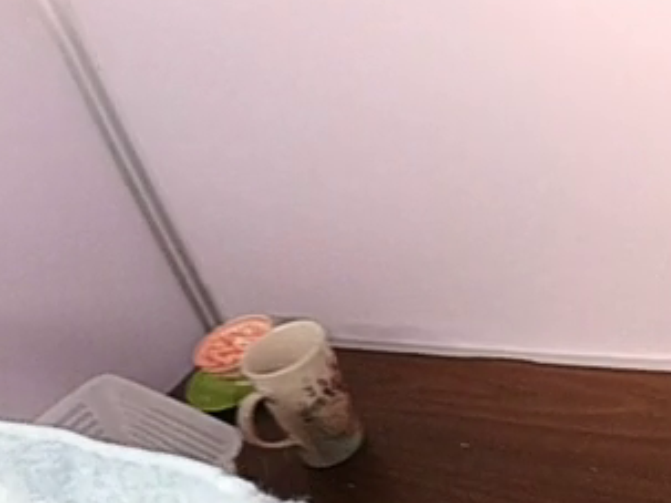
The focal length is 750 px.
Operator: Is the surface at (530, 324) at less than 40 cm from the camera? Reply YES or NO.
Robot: NO
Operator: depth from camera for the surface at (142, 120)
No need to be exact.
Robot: 103 cm
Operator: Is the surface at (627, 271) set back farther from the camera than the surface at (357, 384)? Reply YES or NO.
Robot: NO
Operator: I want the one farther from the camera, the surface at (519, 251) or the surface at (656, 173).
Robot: the surface at (519, 251)
